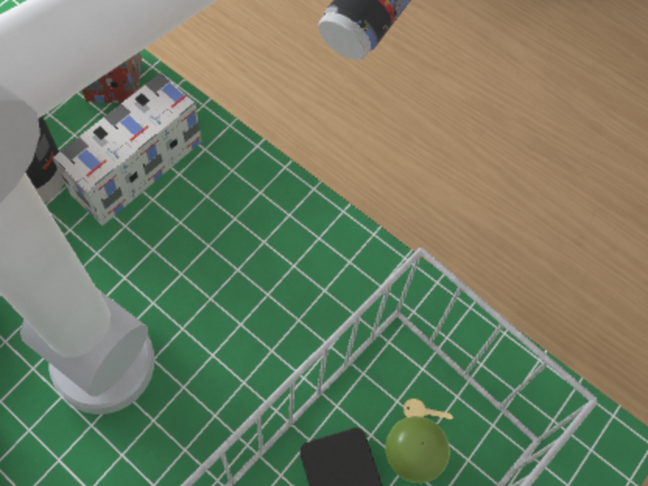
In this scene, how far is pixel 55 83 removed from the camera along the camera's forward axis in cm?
51.9

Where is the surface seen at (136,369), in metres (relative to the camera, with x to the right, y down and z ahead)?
(-0.213, 0.143, 0.972)

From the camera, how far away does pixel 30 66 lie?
1.645 ft

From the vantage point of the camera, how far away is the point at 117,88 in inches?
43.86

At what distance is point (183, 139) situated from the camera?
3.553 feet

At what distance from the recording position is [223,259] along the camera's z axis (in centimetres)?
106.7

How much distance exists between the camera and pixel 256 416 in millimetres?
790

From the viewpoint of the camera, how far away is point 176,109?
1.035 metres

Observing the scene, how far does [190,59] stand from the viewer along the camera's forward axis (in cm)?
208.6

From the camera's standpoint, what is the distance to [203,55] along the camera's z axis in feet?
6.867
